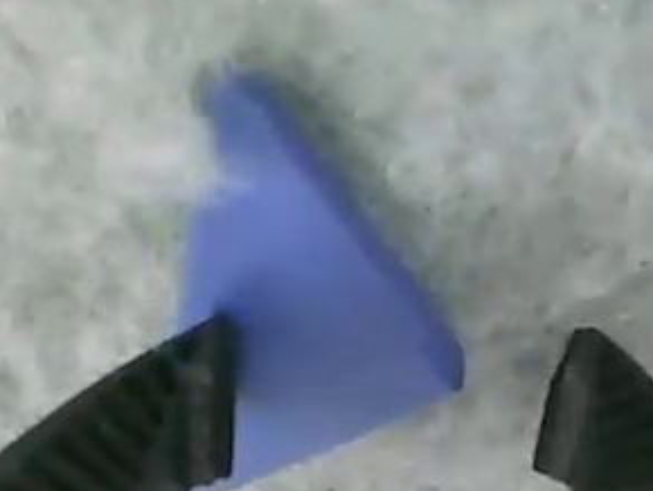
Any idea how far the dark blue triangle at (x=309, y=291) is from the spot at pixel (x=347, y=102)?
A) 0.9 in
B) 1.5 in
A
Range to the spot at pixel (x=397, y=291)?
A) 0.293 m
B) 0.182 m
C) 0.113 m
C
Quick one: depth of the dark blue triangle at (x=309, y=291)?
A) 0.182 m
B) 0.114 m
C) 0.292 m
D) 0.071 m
B
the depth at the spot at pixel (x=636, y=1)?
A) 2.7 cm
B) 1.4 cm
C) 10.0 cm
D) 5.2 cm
C
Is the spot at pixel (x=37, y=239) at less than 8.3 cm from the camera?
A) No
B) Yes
A
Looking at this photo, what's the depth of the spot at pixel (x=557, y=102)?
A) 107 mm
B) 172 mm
A
